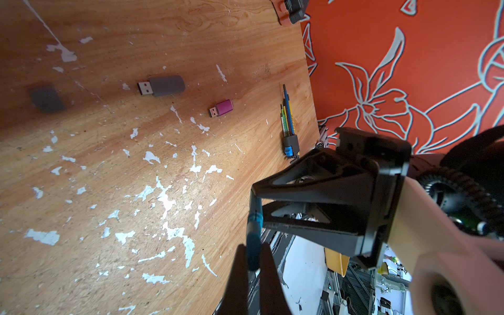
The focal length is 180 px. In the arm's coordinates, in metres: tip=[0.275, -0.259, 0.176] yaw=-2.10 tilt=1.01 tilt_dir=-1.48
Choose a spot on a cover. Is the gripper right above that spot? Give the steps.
Cover: pixel (253, 252)
Going straight down, the gripper lands at: (140, 207)
Gap right in the picture: about -0.007 m, after correcting for the viewing angle (in raw pixels, the point is right of the landing spot)
Gap up in the picture: about 0.004 m
Picture right, in the arm's axes = (cos(yaw), sin(yaw)) = (cos(-2.10), sin(-2.10)) = (-0.505, -0.863)
Picture up, in the arm's axes = (-sin(yaw), cos(yaw)) = (0.863, -0.505)
Move = gap right * picture right + gap up * picture up = -0.007 * (-0.505, -0.863) + 0.004 * (0.863, -0.505) = (0.007, 0.004) m
New position = tip + move = (0.275, -0.259) + (0.007, 0.004) = (0.282, -0.255) m
Length of the move = sqrt(0.007^2 + 0.004^2) = 0.008 m
Lined up (within 0.02 m)? 0.008 < 0.02, so yes
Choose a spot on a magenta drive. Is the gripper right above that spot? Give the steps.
Magenta drive: pixel (221, 108)
Going straight down, the gripper lands at: (140, 207)
Gap right in the picture: about 0.101 m
Gap up in the picture: about 0.122 m
Picture right, in the arm's axes = (cos(yaw), sin(yaw)) = (cos(-2.10), sin(-2.10)) = (-0.505, -0.863)
Picture up, in the arm's axes = (-sin(yaw), cos(yaw)) = (0.863, -0.505)
Move = gap right * picture right + gap up * picture up = 0.101 * (-0.505, -0.863) + 0.122 * (0.863, -0.505) = (0.054, -0.149) m
New position = tip + move = (0.275, -0.259) + (0.054, -0.149) = (0.329, -0.408) m
Length of the move = sqrt(0.054^2 + (-0.149)^2) = 0.158 m
Lined up (within 0.02 m)? 0.158 >= 0.02, so no
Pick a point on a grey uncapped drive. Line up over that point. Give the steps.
Grey uncapped drive: pixel (162, 86)
Going straight down, the gripper lands at: (140, 207)
Gap right in the picture: about 0.014 m
Gap up in the picture: about 0.126 m
Picture right, in the arm's axes = (cos(yaw), sin(yaw)) = (cos(-2.10), sin(-2.10)) = (-0.505, -0.863)
Picture up, in the arm's axes = (-sin(yaw), cos(yaw)) = (0.863, -0.505)
Move = gap right * picture right + gap up * picture up = 0.014 * (-0.505, -0.863) + 0.126 * (0.863, -0.505) = (0.102, -0.076) m
New position = tip + move = (0.275, -0.259) + (0.102, -0.076) = (0.377, -0.335) m
Length of the move = sqrt(0.102^2 + (-0.076)^2) = 0.127 m
Already lined up (within 0.02 m)? 0.127 >= 0.02, so no
